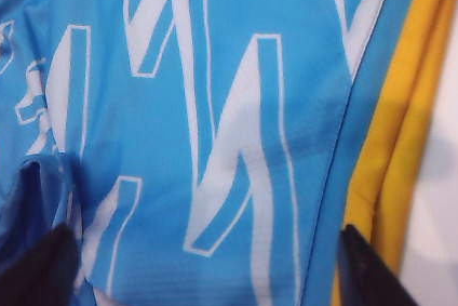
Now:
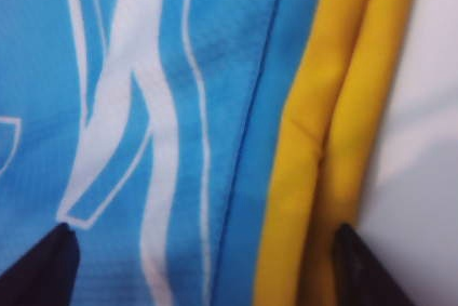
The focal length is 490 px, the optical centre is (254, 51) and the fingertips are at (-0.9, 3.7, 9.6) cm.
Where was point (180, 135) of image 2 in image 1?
[275, 196]
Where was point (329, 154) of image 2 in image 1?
[380, 215]
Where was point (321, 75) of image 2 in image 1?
[373, 163]
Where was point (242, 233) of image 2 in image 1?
[322, 262]
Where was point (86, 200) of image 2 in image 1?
[205, 237]
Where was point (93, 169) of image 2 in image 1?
[207, 216]
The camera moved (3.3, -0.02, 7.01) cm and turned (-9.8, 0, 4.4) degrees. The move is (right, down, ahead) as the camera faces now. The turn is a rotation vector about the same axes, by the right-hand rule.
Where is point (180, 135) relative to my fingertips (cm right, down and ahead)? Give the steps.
Same point in image 1: (275, 196)
Lens distortion: small
Corrected for the turn = (275, 196) rotated by (9.8, 0, -4.4) degrees = (282, 107)
Shift in x = 282 − 180 = 102 px
Pixels from centre = 282 − 254 = 28 px
Depth = (focal length × move right − pixels from centre × move ahead) / shift = (490 × 3.3 − 28 × 7.01) / 102 = (1617 − 196.28) / 102 = 1420.72 / 102 = 13.9 cm
Right of the camera = (x − centre x) × depth / focal length = (180 − 254) × 13.9 / 490 = -2.1 cm
Down from the camera = (y − centre y) × depth / focal length = (135 − 51) × 13.9 / 490 = 2.4 cm
From the fingertips = (right, down, depth) − fingertips = (-2.1, 2.4, 13.9) − (-0.9, 3.7, 9.6) = (-1.2, -1.3, 4.3) cm
If I closed now, would that point be between the fingertips? no
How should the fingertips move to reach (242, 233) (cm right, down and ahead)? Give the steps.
Same point in image 1: (322, 262)
Lens distortion: small
Corrected for the turn = (322, 262) rotated by (9.8, 0, -4.4) degrees = (330, 163)
Shift in x = 330 − 242 = 88 px
Pixels from centre = 330 − 254 = 76 px
Depth = (focal length × move right − pixels from centre × move ahead) / shift = (490 × 3.3 − 76 × 7.01) / 88 = (1617 − 532.76) / 88 = 1084.24 / 88 = 12.3 cm
Right of the camera = (x − centre x) × depth / focal length = (242 − 254) × 12.3 / 490 = -0.3 cm
Down from the camera = (y − centre y) × depth / focal length = (233 − 51) × 12.3 / 490 = 4.6 cm
From the fingertips = (right, down, depth) − fingertips = (-0.3, 4.6, 12.3) − (-0.9, 3.7, 9.6) = (0.6, 0.9, 2.7) cm
If I closed now, would that point be between the fingertips? no
